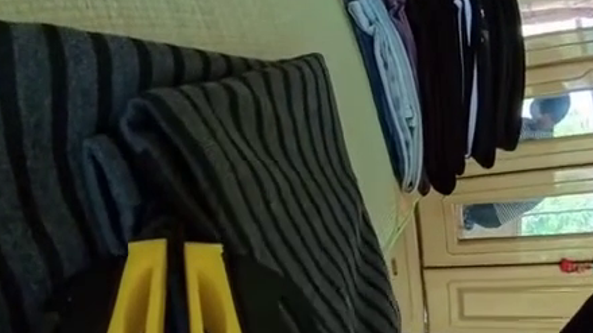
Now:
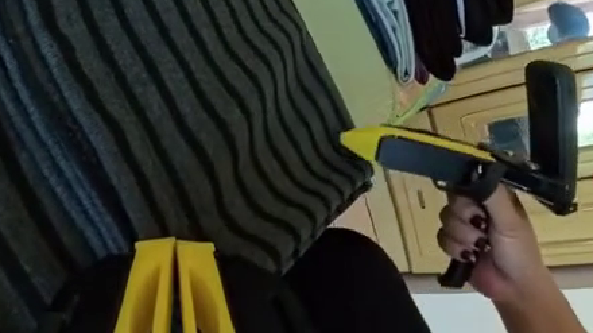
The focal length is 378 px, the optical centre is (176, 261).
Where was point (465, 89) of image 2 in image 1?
hidden
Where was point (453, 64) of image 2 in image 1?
[454, 180]
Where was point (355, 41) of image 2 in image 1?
[374, 159]
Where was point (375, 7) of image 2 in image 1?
[394, 121]
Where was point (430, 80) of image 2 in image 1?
[430, 192]
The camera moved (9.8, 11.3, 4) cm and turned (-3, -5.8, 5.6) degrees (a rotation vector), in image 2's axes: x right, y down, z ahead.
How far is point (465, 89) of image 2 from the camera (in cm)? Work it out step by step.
Same point in image 1: hidden, so can't triangulate
Depth ≈ 112.5 cm
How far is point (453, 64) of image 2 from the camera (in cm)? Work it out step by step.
Same point in image 1: (454, 180)
Lens distortion: too large to triangulate
Depth ≈ 54.9 cm
